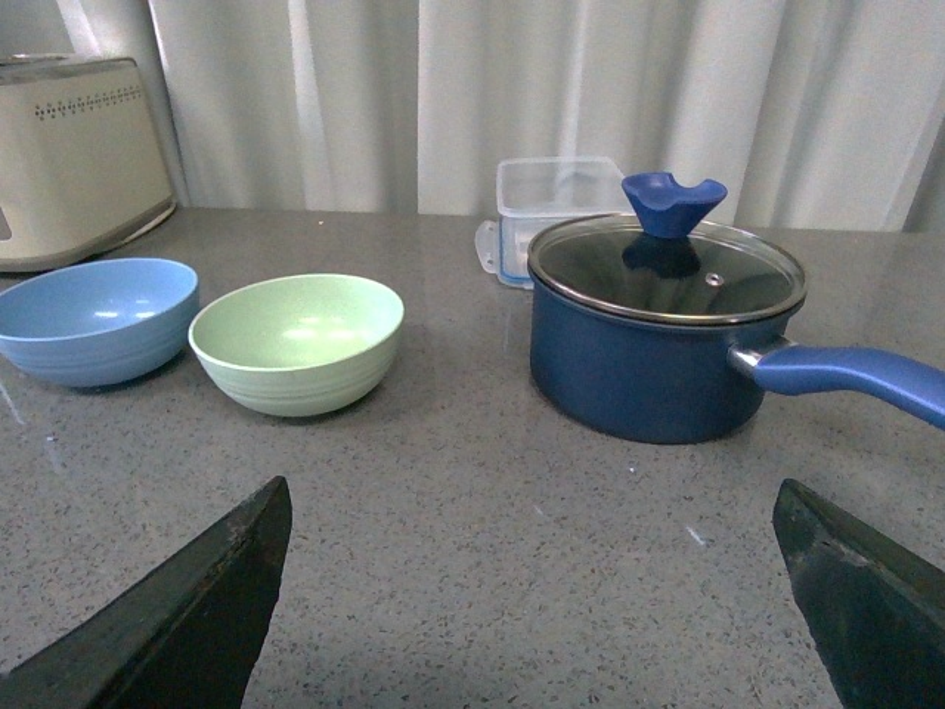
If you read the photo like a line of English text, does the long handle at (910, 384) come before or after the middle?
after
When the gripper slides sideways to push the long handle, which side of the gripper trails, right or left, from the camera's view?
left
